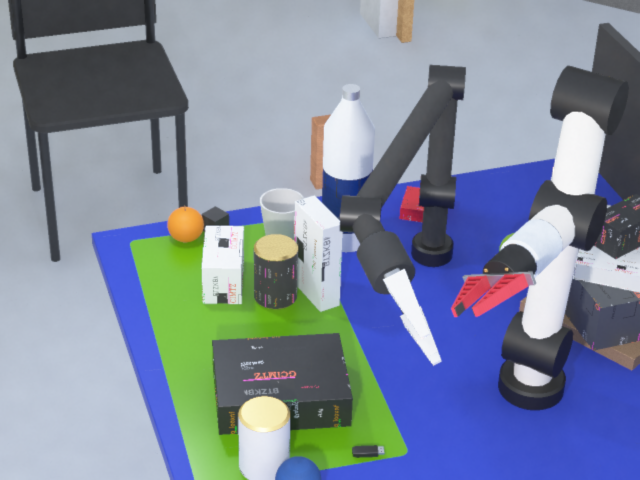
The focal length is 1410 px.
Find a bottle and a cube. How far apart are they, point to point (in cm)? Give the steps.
Bottle: at (347, 155), depth ≈ 241.5 cm
Cube: at (215, 217), depth ≈ 254.9 cm
Gap across the image ≈ 25.8 cm
Depth gap = 254.9 - 241.5 = 13.4 cm
Distance = √(gap across the image² + depth gap²) = √(25.8² + 13.4²) = 29.1 cm
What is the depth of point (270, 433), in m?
1.999
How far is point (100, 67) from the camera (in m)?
4.061
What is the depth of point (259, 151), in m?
4.578
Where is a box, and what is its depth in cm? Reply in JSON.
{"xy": [621, 228], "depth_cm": 226.2}
